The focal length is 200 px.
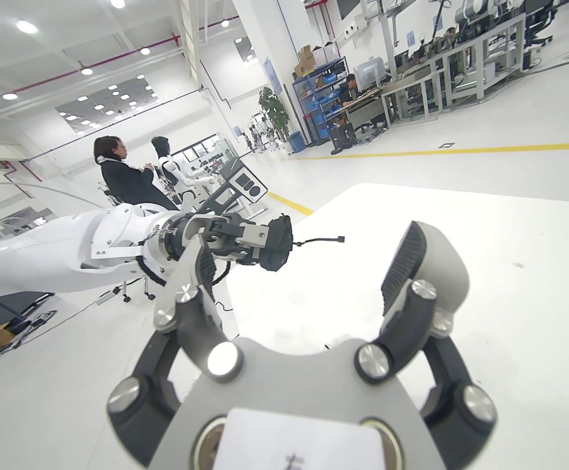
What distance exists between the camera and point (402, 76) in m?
3.51

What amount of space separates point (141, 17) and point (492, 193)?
7.25 metres

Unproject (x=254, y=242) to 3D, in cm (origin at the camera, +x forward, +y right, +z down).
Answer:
(19.9, -4.7, 2.3)

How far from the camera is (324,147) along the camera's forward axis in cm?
472.6

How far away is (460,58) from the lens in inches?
121.44

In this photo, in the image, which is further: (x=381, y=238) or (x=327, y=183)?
(x=327, y=183)

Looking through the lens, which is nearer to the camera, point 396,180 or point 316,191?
point 396,180

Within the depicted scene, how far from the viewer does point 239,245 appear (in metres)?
0.21

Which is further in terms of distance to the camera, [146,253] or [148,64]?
[148,64]

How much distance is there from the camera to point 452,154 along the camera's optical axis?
208.5cm

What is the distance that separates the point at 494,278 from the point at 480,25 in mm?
4231

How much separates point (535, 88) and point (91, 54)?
8.27m

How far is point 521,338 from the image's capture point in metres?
0.23

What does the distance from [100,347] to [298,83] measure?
5.51 metres

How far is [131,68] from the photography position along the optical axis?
5.09 m

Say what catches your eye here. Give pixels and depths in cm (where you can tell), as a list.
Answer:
- zip tie (320, 240)
- table (444, 222): 42.1 cm

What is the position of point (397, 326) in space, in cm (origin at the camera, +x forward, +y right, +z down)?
(6.5, 3.1, 3.5)

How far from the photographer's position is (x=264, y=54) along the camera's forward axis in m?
4.56
